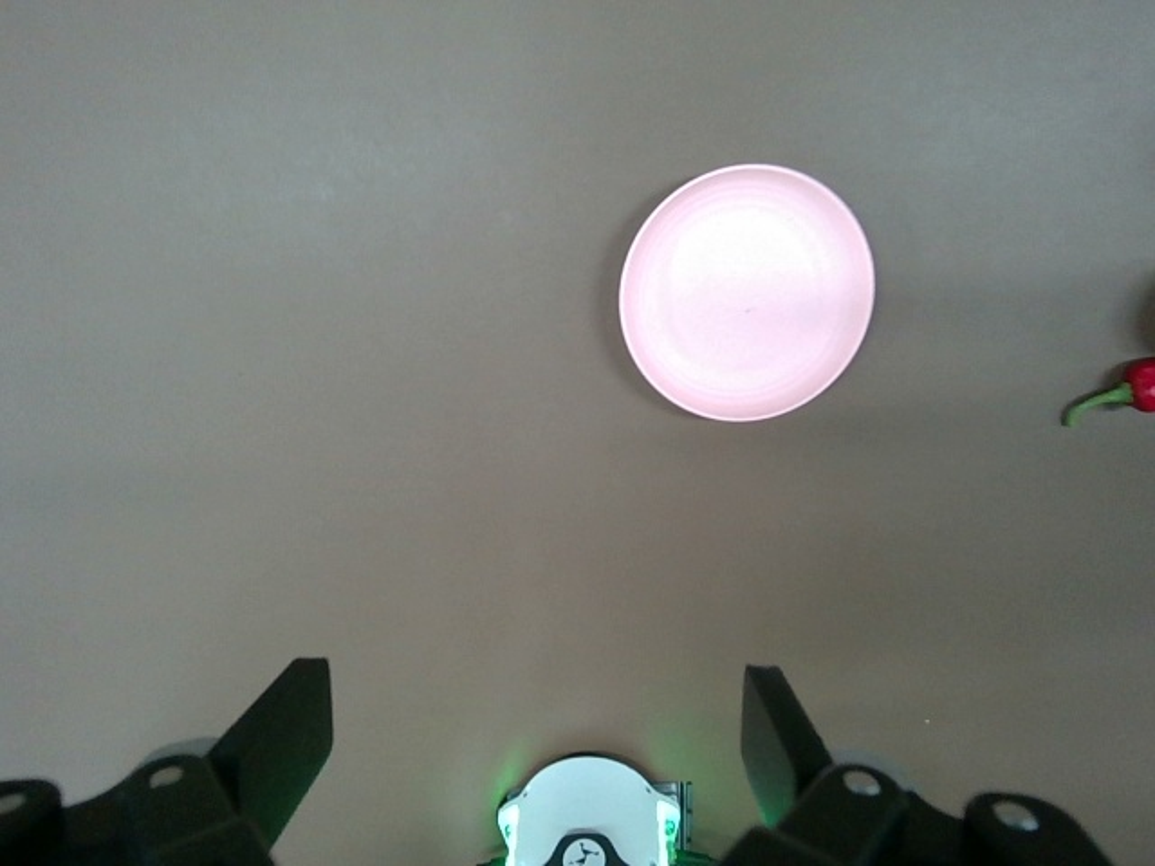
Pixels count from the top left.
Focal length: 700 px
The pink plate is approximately twenty centimetres in width.
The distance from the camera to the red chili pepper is fifty-eight centimetres.
